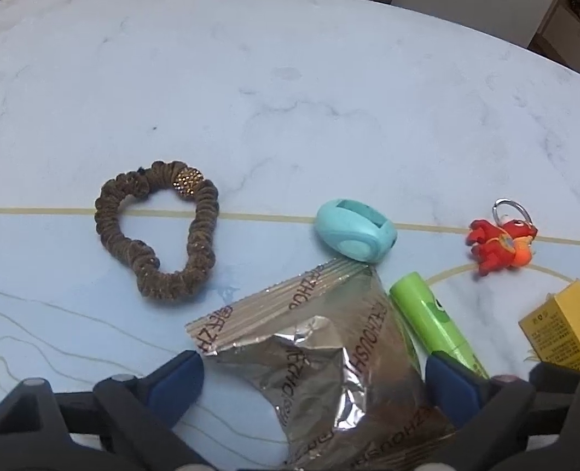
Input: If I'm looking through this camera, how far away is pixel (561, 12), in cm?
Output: 208.3 centimeters
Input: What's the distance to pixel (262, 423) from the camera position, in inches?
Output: 5.9 inches
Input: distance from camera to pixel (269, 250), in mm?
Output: 196 millimeters
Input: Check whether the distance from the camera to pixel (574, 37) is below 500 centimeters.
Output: yes
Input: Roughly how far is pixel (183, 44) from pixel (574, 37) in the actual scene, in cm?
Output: 288.6 centimeters
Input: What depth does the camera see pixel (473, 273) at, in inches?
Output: 8.1 inches
